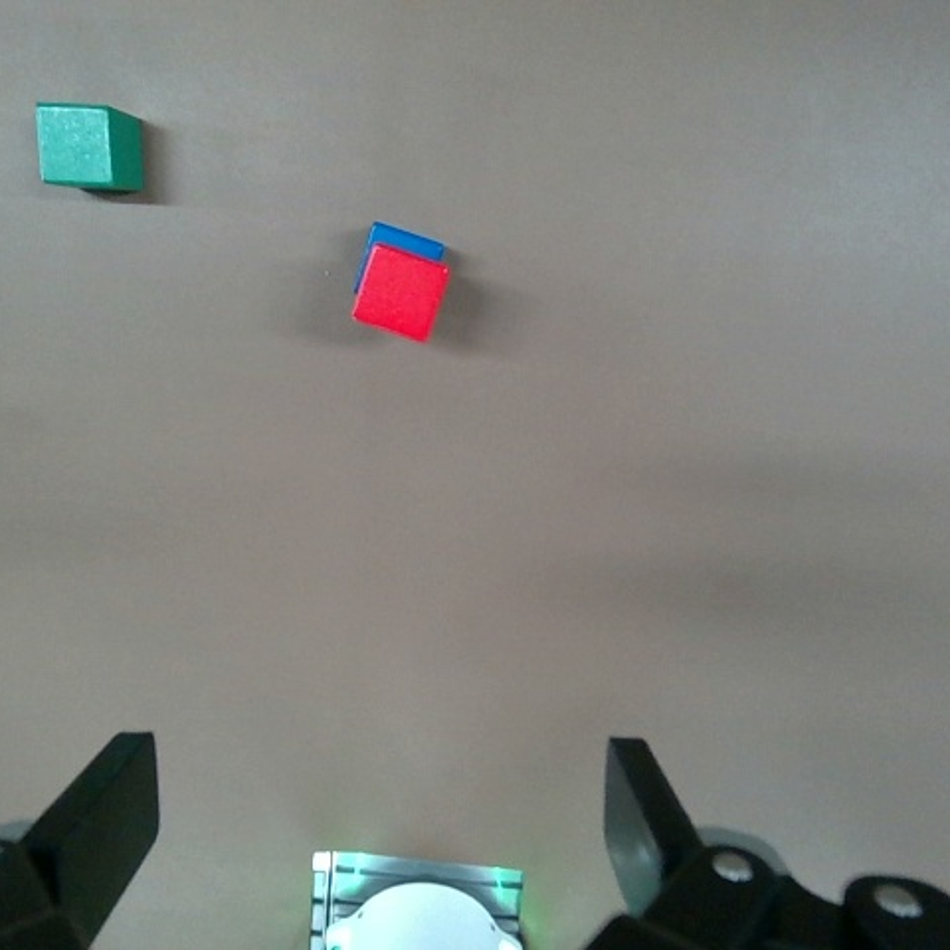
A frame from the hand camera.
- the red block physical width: 4.9 centimetres
